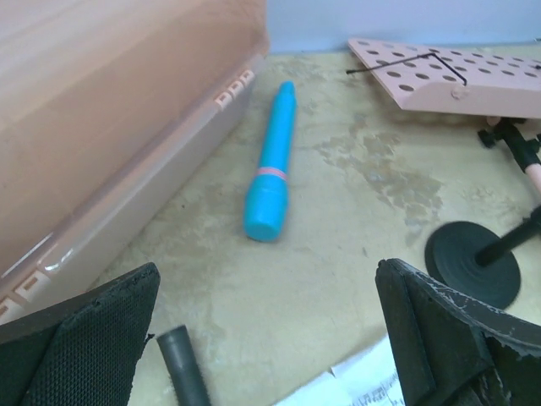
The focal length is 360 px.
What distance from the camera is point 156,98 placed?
0.854 feet

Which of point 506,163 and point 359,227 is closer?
point 359,227

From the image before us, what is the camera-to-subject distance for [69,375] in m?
0.090

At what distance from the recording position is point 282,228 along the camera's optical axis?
15.36 inches

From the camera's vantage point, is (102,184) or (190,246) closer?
(102,184)

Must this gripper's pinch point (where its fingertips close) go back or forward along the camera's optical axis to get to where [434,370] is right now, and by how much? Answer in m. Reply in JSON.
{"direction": "back", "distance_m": 0.048}

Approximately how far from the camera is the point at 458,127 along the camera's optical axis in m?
0.523

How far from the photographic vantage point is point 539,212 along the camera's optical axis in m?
0.298

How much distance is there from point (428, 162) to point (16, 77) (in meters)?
0.447

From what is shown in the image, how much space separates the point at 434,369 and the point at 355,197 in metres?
0.335

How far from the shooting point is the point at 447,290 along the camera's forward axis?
0.106 meters

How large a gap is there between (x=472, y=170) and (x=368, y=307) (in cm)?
26.4

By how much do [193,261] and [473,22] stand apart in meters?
0.673

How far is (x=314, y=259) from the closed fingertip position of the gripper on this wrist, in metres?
0.234

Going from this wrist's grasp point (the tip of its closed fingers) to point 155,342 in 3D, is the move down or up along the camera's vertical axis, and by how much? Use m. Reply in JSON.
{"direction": "down", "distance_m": 0.092}

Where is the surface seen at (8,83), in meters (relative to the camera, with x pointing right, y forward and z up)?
(-0.119, 0.172, 0.054)

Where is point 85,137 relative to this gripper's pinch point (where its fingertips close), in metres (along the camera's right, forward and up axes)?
(-0.109, 0.070, 0.065)

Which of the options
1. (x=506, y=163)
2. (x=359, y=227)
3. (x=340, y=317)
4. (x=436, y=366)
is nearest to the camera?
(x=436, y=366)

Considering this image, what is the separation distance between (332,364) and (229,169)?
232 millimetres

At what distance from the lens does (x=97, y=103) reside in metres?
0.215

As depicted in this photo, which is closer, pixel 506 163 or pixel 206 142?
pixel 206 142

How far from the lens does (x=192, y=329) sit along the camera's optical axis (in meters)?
0.324

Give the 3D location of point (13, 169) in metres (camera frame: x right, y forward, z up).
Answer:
(-0.126, 0.186, 0.016)

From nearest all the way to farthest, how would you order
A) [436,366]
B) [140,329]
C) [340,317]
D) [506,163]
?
[436,366], [140,329], [340,317], [506,163]

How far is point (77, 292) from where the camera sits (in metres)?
0.298

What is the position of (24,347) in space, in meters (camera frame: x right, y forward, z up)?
(-0.050, 0.076, -0.029)

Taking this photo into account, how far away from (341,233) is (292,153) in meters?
0.119
